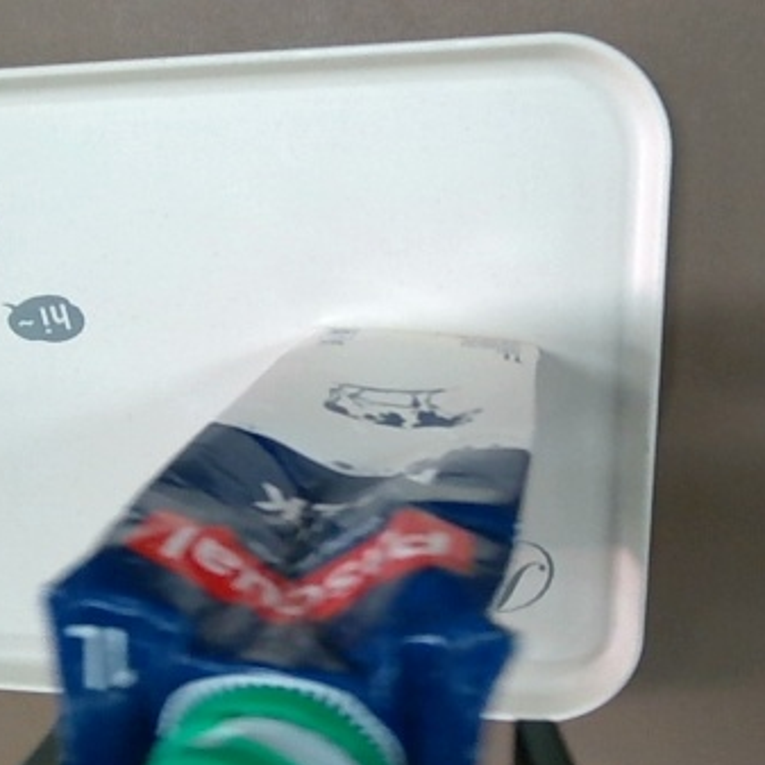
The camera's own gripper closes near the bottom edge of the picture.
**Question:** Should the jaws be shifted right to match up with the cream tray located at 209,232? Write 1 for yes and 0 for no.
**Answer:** 0

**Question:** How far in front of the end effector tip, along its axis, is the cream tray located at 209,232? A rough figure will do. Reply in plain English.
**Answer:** The cream tray located at 209,232 is 13 centimetres ahead.

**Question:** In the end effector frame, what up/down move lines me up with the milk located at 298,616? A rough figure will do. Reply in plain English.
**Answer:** The milk located at 298,616 is 4 centimetres up.

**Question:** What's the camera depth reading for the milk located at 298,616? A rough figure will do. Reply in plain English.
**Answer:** It's about 11 centimetres away.

